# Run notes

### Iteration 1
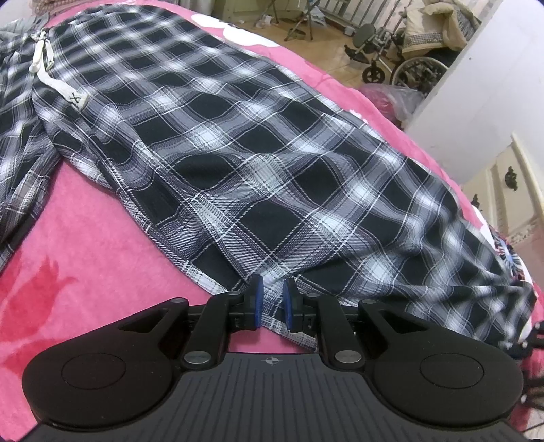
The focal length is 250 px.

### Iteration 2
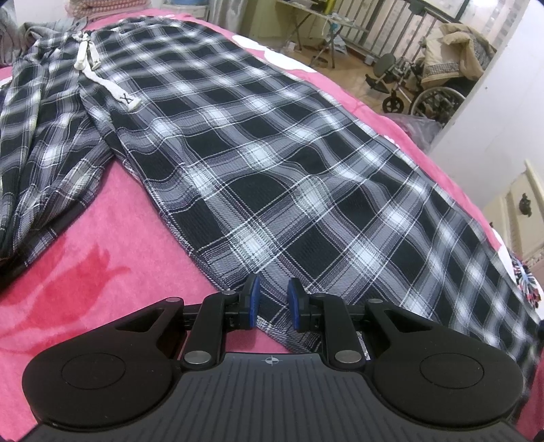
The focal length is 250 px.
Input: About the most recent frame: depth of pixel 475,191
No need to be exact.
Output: Approximately 0.97 m.
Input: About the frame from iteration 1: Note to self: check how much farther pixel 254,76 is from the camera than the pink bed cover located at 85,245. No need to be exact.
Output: It's 0.12 m farther away.

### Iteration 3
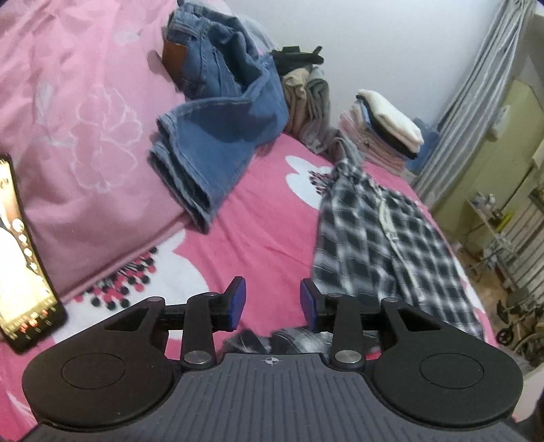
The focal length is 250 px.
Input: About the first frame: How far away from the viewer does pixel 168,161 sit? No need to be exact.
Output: Approximately 0.17 m.
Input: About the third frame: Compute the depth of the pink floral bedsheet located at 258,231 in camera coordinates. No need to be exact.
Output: Somewhere near 0.34 m.
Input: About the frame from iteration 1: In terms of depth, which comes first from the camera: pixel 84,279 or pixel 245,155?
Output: Pixel 84,279.
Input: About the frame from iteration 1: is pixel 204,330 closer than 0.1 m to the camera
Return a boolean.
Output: true
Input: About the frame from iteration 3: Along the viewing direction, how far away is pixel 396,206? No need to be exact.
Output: Roughly 0.57 m.
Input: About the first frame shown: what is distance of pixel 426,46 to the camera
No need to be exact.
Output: Around 0.91 m.
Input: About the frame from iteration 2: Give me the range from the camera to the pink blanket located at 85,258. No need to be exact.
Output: 0.13 m, roughly.
